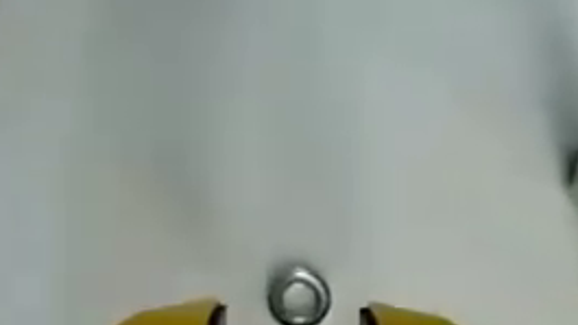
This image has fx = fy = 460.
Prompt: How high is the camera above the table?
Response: 0.148 meters

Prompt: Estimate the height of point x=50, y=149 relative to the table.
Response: 0.000 meters

